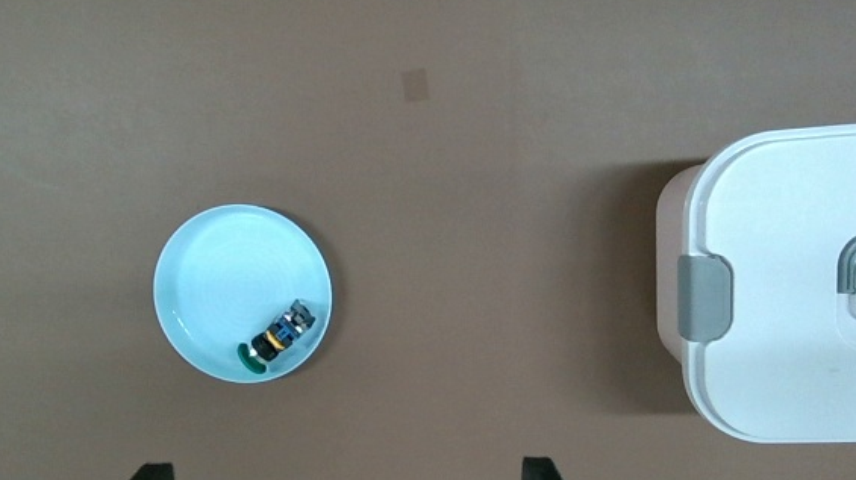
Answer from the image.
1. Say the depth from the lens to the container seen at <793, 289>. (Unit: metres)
Maybe 0.428 m.
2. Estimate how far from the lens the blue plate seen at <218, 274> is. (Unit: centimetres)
Its depth is about 61.2 cm.
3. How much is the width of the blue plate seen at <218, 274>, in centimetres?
About 18.7 cm across.
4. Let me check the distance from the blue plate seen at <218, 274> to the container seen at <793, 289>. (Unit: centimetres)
I get 50.9 cm.
